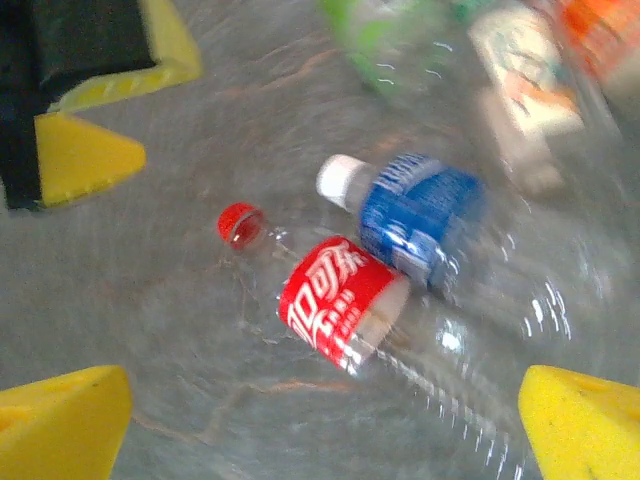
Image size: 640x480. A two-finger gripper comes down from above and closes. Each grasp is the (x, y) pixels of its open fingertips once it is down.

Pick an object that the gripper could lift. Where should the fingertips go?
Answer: [[233, 258], [272, 204]]

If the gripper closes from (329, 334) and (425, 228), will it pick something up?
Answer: No

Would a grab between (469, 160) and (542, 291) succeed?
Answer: No

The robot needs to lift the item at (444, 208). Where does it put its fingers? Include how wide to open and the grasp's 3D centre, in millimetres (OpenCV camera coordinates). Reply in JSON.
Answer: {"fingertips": [[341, 223], [450, 321]], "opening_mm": 84, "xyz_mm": [37, 18, 218]}

